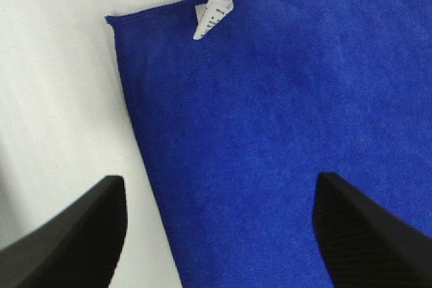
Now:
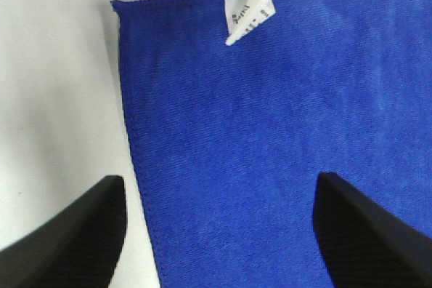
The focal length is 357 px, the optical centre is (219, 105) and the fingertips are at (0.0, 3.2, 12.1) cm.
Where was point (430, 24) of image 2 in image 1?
[385, 4]
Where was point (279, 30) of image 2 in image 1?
[242, 25]
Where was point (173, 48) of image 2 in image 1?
[158, 47]
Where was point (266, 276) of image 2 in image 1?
[262, 238]
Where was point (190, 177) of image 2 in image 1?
[183, 150]
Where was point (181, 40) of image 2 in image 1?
[164, 40]
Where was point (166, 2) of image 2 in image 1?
[149, 13]
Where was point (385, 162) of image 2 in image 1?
[362, 131]
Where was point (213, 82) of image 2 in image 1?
[193, 72]
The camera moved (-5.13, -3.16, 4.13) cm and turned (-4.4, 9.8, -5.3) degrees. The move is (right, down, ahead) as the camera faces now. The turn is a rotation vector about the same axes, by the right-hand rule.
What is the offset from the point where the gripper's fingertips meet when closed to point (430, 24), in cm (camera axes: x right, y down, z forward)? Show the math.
Match in image 1: (385, 4)
Lens distortion: small
Corrected for the turn = (385, 4) rotated by (4.4, -9.8, 5.3) degrees = (328, -6)
Disparity in x = 328 - 430 = -102 px
Pixels from centre = 328 - 219 = 109 px
Depth = (focal length × move right - pixels from centre × move ahead) / disparity = (357 × (-5.13) - 109 × 4.13) / (-102) = (-1831.41 - 450.17) / (-102) = -2281.58 / (-102) = 22.4 cm
Right of the camera ≈ 13.1 cm
Down from the camera ≈ -5.0 cm
Offset = (right, down, depth) - fingertips = (13.1, -5.0, 22.4) - (0.0, 3.2, 12.1) = (13.1, -8.2, 10.3) cm
Between the fingers? no
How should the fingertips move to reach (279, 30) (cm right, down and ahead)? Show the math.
Match in image 1: (242, 25)
Lens distortion: small
Corrected for the turn = (242, 25) rotated by (4.4, -9.8, 5.3) degrees = (189, -5)
Disparity in x = 189 - 279 = -90 px
Pixels from centre = 189 - 219 = -30 px
Depth = (focal length × move right - pixels from centre × move ahead) / disparity = (357 × (-5.13) - (-30) × 4.13) / (-90) = (-1831.41 - (-123.9)) / (-90) = -1707.51 / (-90) = 19.0 cm
Right of the camera = (x - centre x) × depth / focal length = (279 - 219) × 19.0 / 357 = 3.2 cm
Down from the camera = (y - centre y) × depth / focal length = (30 - 105) × 19.0 / 357 = -4.0 cm
Offset = (right, down, depth) - fingertips = (3.2, -4.0, 19.0) - (0.0, 3.2, 12.1) = (3.2, -7.2, 6.9) cm
Between the fingers? no
